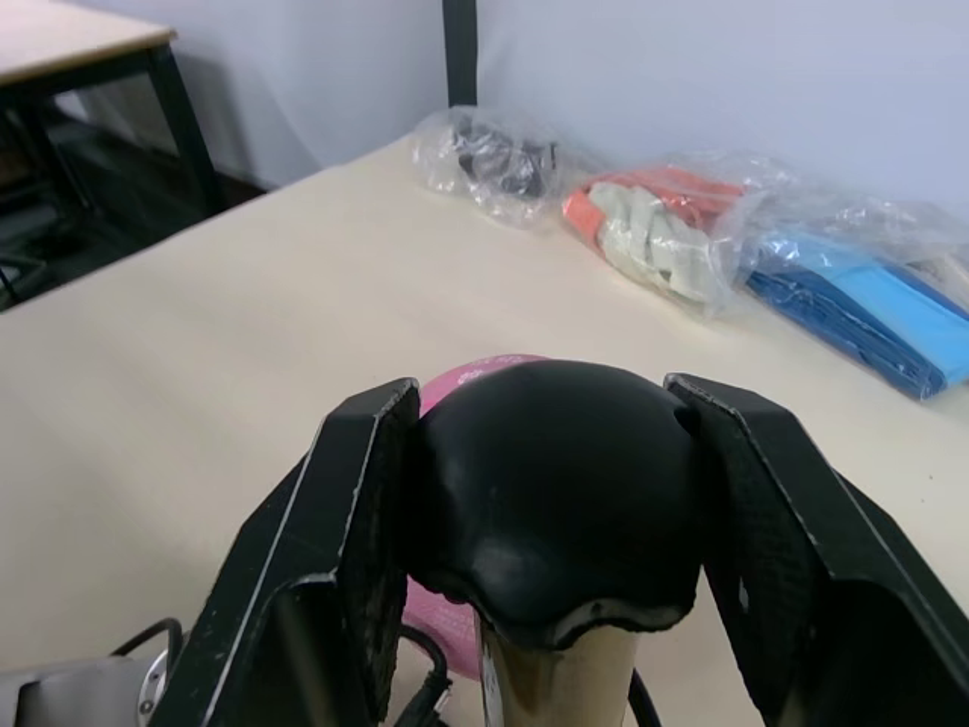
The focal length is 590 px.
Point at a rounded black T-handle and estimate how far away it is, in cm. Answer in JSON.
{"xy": [550, 499], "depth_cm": 7.0}
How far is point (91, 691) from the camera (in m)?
0.265
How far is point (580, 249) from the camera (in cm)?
67.1
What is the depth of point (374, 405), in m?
0.083
